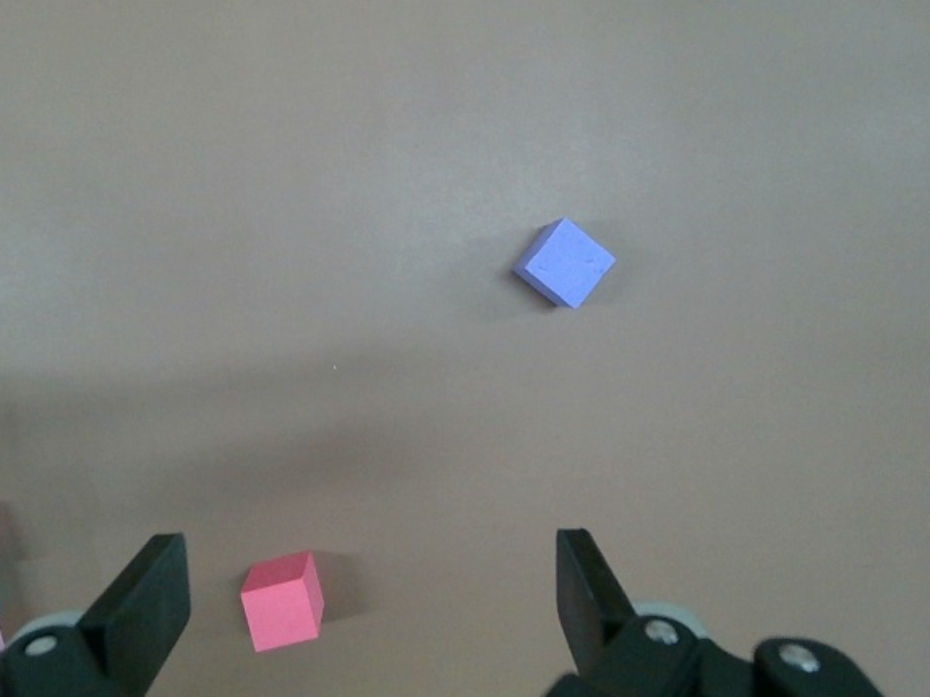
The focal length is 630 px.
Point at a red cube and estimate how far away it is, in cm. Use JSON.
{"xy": [282, 600], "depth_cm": 57.5}
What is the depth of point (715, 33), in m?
0.609
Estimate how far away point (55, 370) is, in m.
0.616
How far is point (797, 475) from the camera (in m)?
0.637
